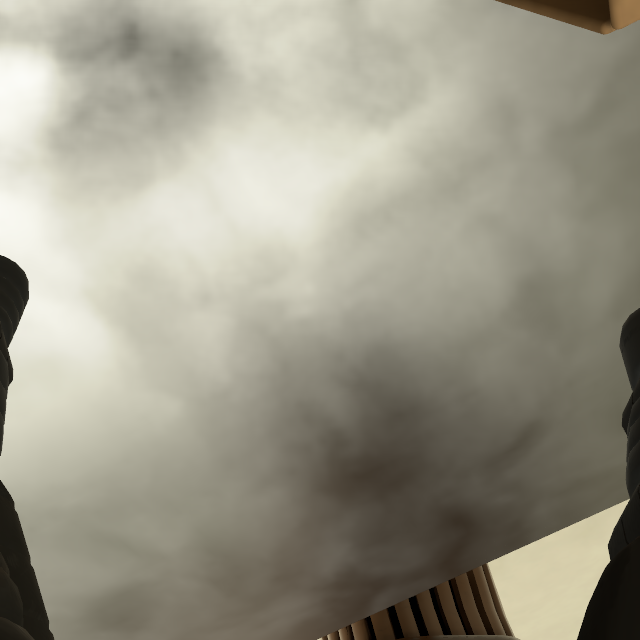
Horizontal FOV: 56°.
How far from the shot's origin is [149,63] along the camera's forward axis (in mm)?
181

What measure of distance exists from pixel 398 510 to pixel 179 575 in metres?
0.12

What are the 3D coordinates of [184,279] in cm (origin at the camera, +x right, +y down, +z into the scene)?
(-5.0, -1.5, 22.4)

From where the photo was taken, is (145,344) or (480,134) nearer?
(480,134)

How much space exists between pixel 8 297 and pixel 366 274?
14.4 cm

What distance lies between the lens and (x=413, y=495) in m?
0.33

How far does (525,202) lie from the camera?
9.32 inches

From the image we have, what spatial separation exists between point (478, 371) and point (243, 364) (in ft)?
0.37

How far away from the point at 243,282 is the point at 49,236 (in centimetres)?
6.9

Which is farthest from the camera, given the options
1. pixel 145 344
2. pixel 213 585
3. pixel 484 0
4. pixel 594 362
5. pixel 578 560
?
pixel 578 560

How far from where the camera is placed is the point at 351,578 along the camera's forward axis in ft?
1.19

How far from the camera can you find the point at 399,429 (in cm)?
29.6

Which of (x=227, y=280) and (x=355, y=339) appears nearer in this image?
(x=227, y=280)

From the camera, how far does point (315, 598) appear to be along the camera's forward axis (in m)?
0.37

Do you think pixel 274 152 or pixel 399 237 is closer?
pixel 274 152

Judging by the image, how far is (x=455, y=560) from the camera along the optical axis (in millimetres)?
375

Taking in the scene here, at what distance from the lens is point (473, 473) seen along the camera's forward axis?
12.93 inches

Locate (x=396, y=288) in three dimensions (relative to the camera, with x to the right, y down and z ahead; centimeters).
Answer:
(3.1, -1.3, 24.7)

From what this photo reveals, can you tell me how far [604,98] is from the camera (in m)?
0.22

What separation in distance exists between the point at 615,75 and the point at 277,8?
12.3 centimetres

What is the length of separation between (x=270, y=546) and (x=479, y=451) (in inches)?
4.85

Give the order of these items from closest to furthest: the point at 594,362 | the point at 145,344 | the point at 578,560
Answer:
1. the point at 145,344
2. the point at 594,362
3. the point at 578,560

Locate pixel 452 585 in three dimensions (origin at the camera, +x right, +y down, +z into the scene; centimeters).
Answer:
(19.1, 38.3, 87.1)
